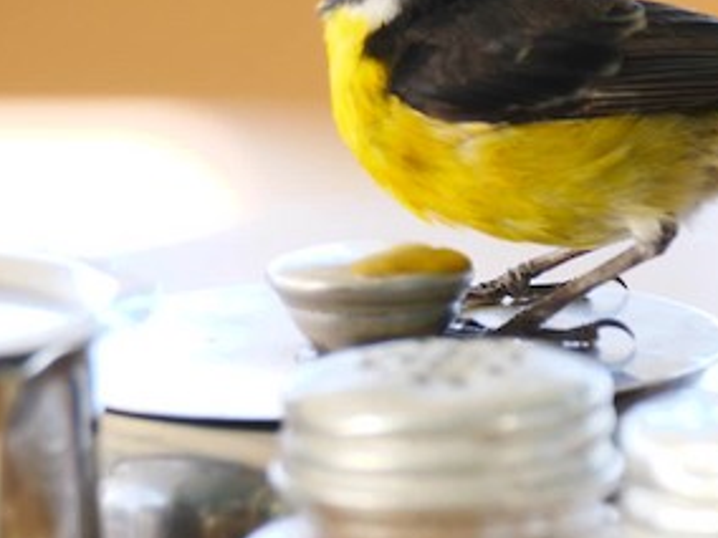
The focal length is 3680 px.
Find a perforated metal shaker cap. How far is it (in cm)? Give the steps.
Pixel: (448, 428)
Edge pixels: (281, 433), (613, 423)
Size in the image = sqrt((613 - 281)**2 + (433 - 423)**2) = 332 px
True size ~ 4.1 cm
Distance from the camera = focal length * true size / size in the image = 3680 * 4.1 / 332 = 45.4 cm
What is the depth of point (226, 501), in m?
0.511
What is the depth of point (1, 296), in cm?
50.8
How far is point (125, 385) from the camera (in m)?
0.529
